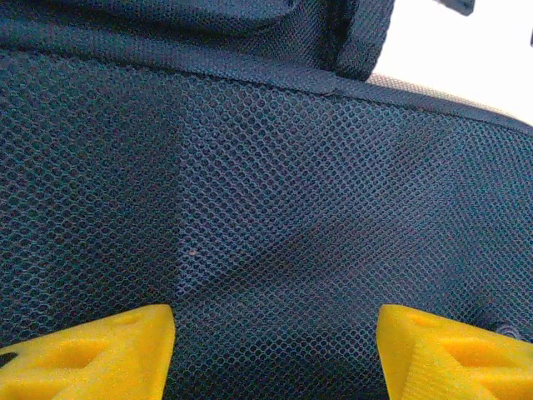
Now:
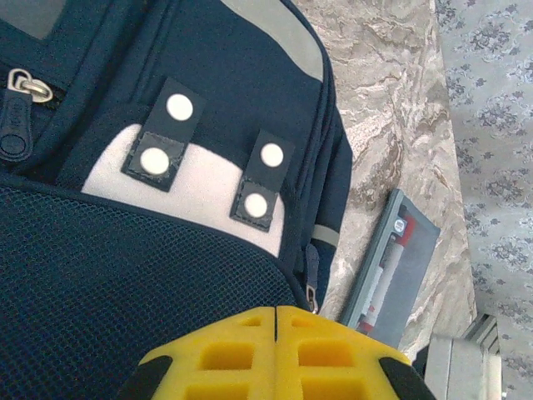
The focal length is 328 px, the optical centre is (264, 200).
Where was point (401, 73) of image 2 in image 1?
out of view
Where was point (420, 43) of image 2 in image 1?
out of view
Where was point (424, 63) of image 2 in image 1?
out of view
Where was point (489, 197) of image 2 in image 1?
out of view
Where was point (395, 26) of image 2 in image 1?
out of view
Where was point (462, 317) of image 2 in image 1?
out of view
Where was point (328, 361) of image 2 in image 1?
on the gripper
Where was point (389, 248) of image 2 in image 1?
out of view
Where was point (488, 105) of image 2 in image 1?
out of view
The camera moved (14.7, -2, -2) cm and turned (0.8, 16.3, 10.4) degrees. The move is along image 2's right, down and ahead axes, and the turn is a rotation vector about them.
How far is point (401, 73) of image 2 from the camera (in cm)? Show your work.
In image 1: out of view, so can't triangulate
Depth ~ 41.4 cm
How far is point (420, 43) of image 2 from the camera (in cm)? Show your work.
In image 1: out of view, so can't triangulate
Depth ~ 43.5 cm
